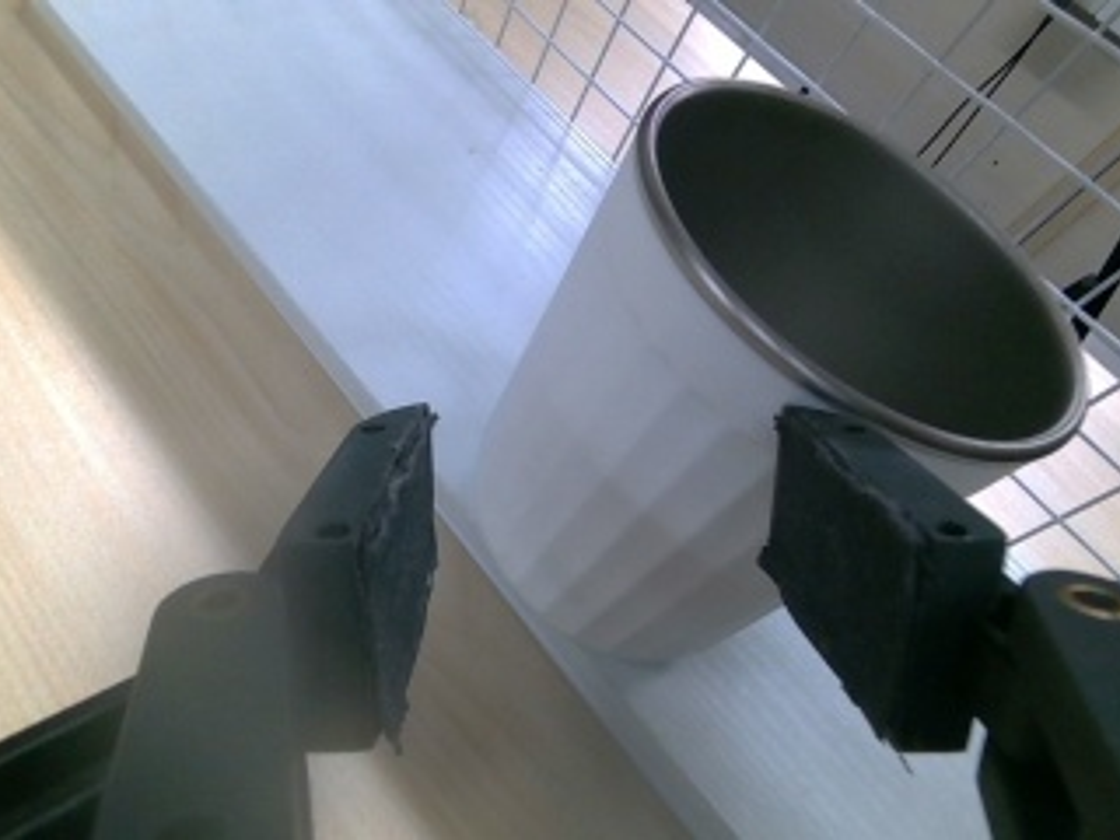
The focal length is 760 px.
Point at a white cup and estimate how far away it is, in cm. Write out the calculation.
Location: (789, 274)
Edge pixels: (478, 490), (967, 210)
Apparent size = sqrt((967 - 478)^2 + (490 - 210)^2) = 563 px
Actual size: about 12.4 cm
Depth = focal length * actual size / apparent size = 760 * 12.4 / 563 = 16.7 cm
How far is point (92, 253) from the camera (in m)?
0.214
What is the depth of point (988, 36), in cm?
121.3
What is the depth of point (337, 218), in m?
0.233
